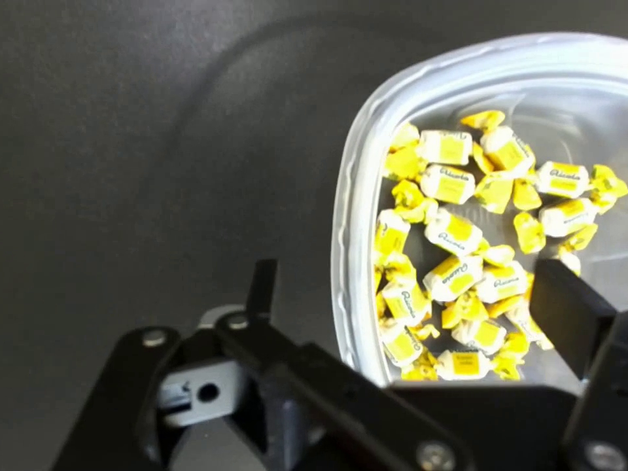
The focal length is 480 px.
Between pixel column 333, row 380 and the bowl at pixel column 353, row 248, the one more in the foreground is pixel column 333, row 380.
The range from the camera to pixel column 358, row 208 is 175 millimeters.
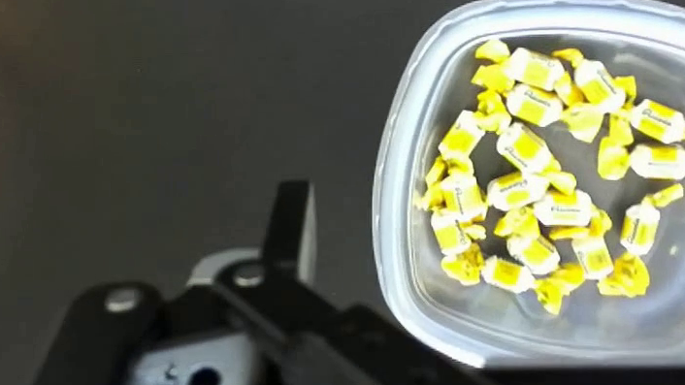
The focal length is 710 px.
Between pixel column 123, row 59 and pixel column 647, row 378, the one more in the foreground is pixel column 647, row 378.
The range from the camera to the candy at pixel column 565, row 208 is 331 millimeters.
